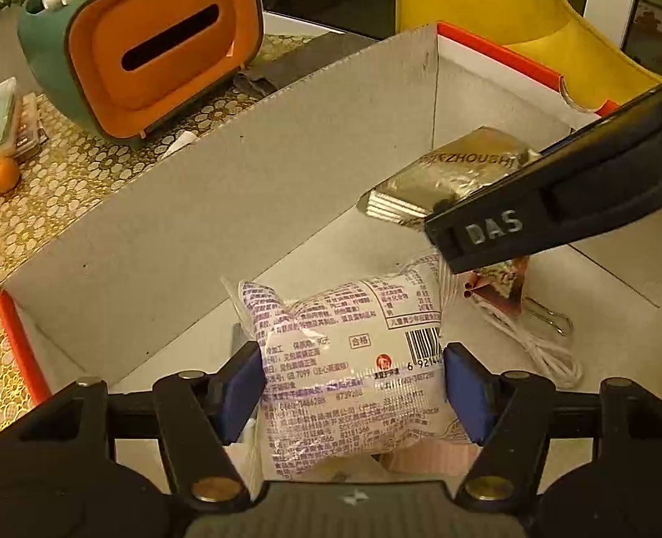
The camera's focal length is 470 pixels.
I need to know: is pixel (305,30) over 1.7m from the camera? Answer yes or no. no
Compute the depth of pixel (477,481) in camera coordinates. A rough figure will do. 0.06m
Would pixel (52,425) be more than 0.2m from the camera in this shot? Answer yes or no. no
Can you tell how far pixel (148,56) is from the camera? A rough figure will do. 0.33m
Depth to pixel (87,208), please. A rough figure will do. 0.35m
Give me the range from the camera to pixel (579,73). A rough figure will do. 0.41m
Give an estimate of the distance between pixel (52,425) and pixel (87,208). A rough figure will do. 0.32m
